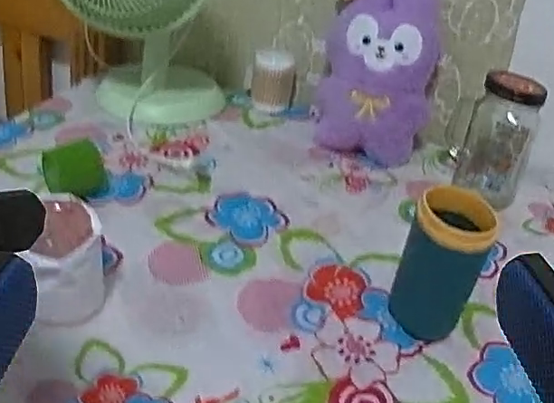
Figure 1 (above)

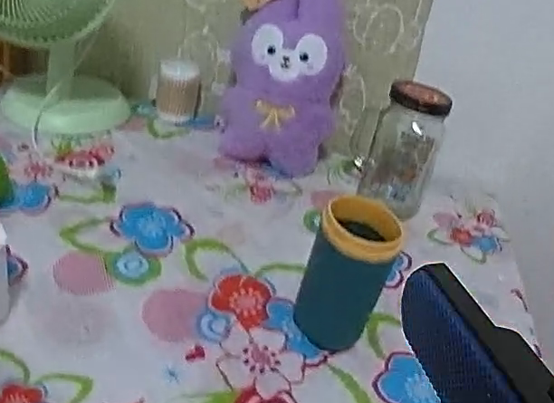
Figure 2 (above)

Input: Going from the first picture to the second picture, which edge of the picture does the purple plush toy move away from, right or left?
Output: right
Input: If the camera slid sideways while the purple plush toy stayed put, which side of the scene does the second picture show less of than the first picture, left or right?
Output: left
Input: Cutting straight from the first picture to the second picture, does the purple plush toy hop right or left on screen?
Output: left
